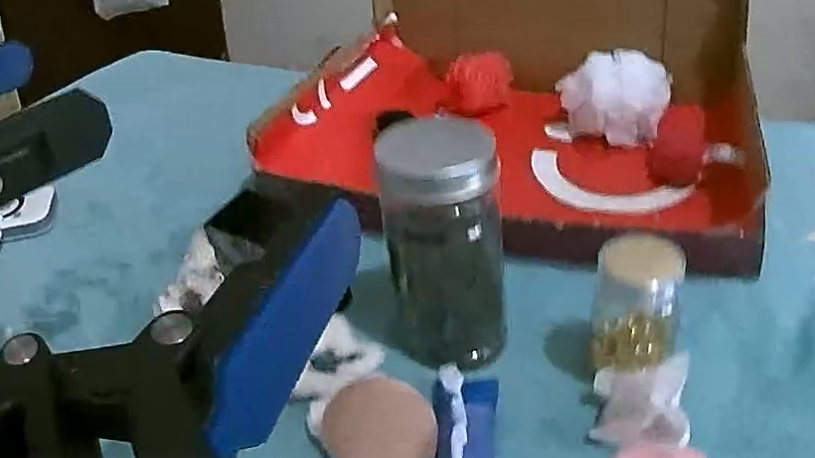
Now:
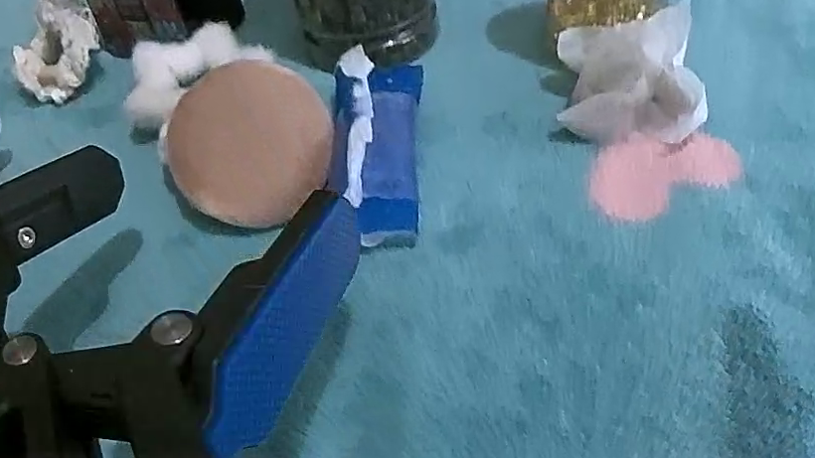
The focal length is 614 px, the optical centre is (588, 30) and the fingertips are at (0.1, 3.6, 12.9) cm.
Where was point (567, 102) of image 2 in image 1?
[596, 420]
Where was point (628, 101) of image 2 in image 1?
[637, 428]
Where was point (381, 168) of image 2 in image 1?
out of view
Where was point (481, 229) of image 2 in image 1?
out of view
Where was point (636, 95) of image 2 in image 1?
[642, 426]
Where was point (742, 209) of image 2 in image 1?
out of view
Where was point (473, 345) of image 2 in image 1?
out of view
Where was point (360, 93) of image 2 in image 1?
[456, 404]
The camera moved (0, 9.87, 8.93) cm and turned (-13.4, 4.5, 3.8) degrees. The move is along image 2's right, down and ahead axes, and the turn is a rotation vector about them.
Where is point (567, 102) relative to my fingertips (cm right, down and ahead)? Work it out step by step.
Match in image 1: (596, 420)
Lens distortion: too large to triangulate
Depth ≈ 20.5 cm
Right of the camera = (x − centre x) × depth / focal length = (567 − 588) × 20.5 / 614 = -0.7 cm
Down from the camera = (y − centre y) × depth / focal length = (102 − 30) × 20.5 / 614 = 2.4 cm
Offset = (right, down, depth) − fingertips = (-0.7, 2.4, 20.5) − (0.1, 3.6, 12.9) = (-0.8, -1.2, 7.6) cm
Between the fingers? no
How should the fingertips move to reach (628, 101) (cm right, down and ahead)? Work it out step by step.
Match in image 1: (637, 428)
Lens distortion: too large to triangulate
Depth ≈ 18.2 cm
Right of the camera = (x − centre x) × depth / focal length = (628 − 588) × 18.2 / 614 = 1.2 cm
Down from the camera = (y − centre y) × depth / focal length = (101 − 30) × 18.2 / 614 = 2.1 cm
Offset = (right, down, depth) − fingertips = (1.2, 2.1, 18.2) − (0.1, 3.6, 12.9) = (1.1, -1.5, 5.3) cm
Between the fingers? no
